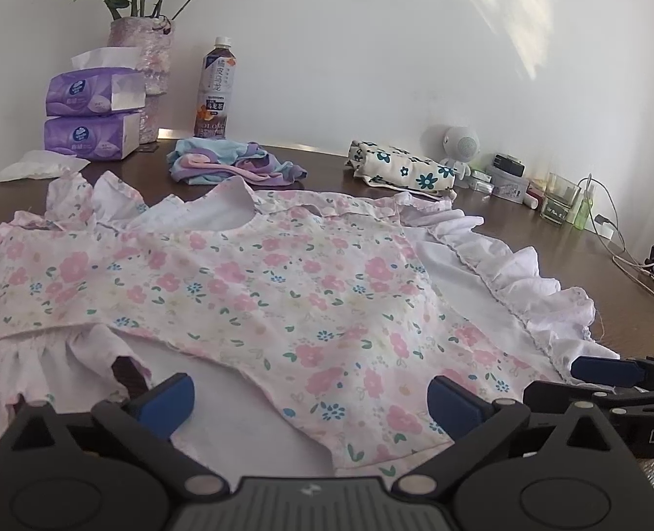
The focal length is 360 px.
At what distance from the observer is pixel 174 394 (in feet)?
0.375

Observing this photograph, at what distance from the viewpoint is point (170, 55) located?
0.541 meters

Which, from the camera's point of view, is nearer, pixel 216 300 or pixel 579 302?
pixel 216 300

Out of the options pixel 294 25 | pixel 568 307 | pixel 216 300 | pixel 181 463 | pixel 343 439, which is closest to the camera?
pixel 181 463

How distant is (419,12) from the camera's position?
0.624 metres

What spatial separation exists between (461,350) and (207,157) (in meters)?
0.356

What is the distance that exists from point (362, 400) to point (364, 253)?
155mm

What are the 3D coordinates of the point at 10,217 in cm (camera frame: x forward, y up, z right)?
(25.7, 5.6, -31.4)

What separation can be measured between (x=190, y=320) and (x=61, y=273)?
4.22 inches

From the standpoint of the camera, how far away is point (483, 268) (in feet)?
1.057

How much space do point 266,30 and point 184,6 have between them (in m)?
0.172

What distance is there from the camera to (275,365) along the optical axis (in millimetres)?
174

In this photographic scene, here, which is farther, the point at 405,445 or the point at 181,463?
the point at 405,445

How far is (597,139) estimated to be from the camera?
83.2 centimetres

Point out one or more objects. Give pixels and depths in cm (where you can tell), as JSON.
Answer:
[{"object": "drink bottle", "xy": [215, 89], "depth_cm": 58.3}, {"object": "folded teal-flower cloth", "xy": [403, 169], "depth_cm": 55.0}, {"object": "flower vase", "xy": [144, 67]}, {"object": "pink floral dress", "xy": [264, 291], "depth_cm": 23.1}]

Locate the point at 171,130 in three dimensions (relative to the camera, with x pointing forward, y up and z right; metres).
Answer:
(0.659, 0.283, -0.314)

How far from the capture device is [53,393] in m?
0.116

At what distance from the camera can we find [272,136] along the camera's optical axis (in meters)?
0.714
